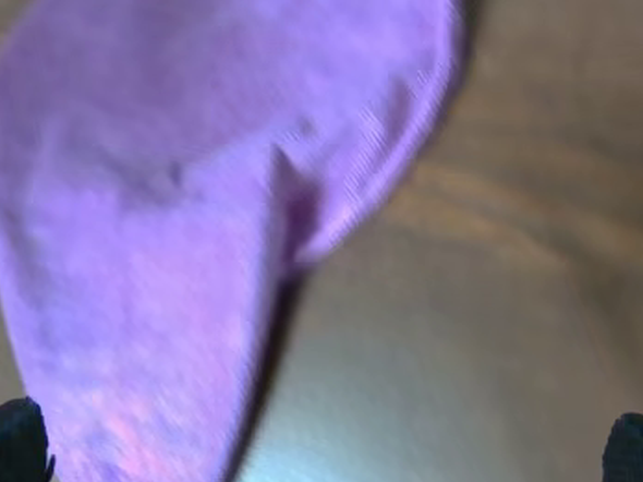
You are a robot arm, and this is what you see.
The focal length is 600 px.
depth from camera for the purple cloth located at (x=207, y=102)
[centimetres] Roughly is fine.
31
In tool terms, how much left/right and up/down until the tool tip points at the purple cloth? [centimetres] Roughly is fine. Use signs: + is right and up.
-6, +1
